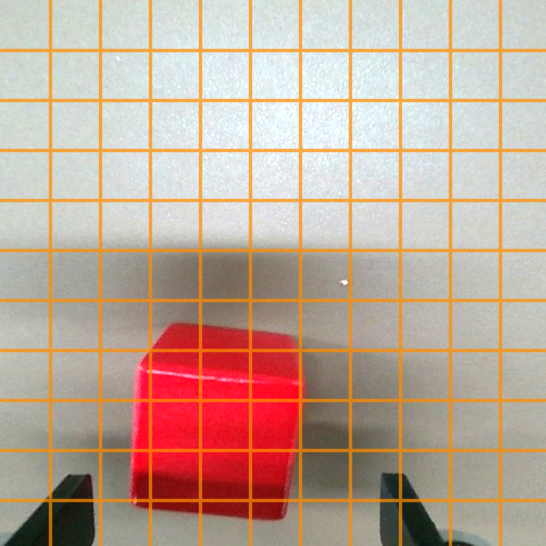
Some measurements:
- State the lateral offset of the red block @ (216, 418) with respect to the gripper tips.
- left 0.2 in
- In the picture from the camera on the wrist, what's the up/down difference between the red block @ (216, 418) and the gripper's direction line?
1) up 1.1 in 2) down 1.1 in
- 1
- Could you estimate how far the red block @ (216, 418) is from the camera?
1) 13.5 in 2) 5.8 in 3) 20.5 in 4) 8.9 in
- 2
